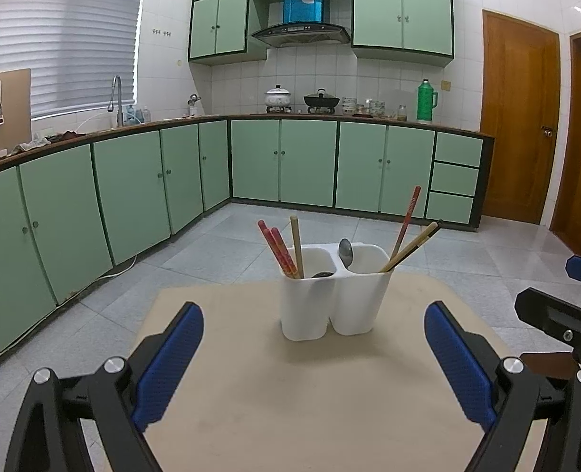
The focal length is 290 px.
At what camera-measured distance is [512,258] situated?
159.0 cm

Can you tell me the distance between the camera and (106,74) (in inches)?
61.53

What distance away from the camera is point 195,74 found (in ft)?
8.204

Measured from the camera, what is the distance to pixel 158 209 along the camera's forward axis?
1700 millimetres

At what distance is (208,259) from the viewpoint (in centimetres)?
166.4

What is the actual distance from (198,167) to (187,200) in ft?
0.885

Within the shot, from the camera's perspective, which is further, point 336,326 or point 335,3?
point 335,3

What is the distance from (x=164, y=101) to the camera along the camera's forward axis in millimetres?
2228

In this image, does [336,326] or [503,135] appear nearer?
[336,326]

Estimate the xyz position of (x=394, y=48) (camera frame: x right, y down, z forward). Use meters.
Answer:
(0.752, -1.408, 1.753)

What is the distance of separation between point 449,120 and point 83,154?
275.5 cm

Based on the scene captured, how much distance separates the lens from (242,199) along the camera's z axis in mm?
2624

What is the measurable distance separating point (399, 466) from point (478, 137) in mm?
2169

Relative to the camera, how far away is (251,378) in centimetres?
34.1

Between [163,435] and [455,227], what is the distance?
232.7 centimetres

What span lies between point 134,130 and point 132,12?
122.6 cm

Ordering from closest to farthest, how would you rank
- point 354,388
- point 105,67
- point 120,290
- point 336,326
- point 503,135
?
point 354,388 < point 336,326 < point 120,290 < point 105,67 < point 503,135

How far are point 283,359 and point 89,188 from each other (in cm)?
135.9

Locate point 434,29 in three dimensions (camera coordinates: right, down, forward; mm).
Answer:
(1038, -1545, 1569)

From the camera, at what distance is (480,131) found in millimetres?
2130

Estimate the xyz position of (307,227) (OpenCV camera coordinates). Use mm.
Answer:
(120, -62, 2109)

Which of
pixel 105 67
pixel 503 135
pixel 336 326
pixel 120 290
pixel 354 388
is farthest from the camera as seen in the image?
pixel 503 135

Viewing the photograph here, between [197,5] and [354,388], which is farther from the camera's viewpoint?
[197,5]
